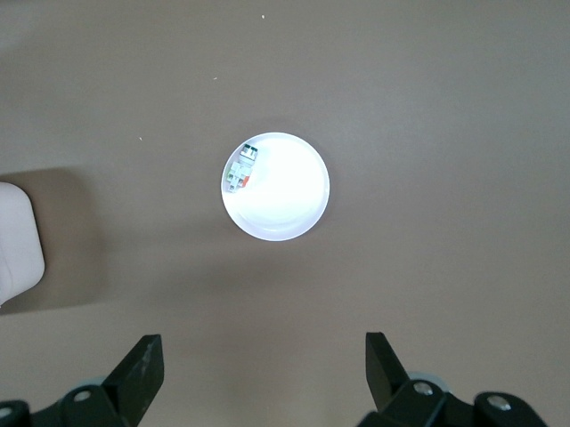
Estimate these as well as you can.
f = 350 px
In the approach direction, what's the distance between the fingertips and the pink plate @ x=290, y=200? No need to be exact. Looks like 44 centimeters.
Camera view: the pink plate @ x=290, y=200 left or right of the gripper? The pink plate @ x=290, y=200? right.
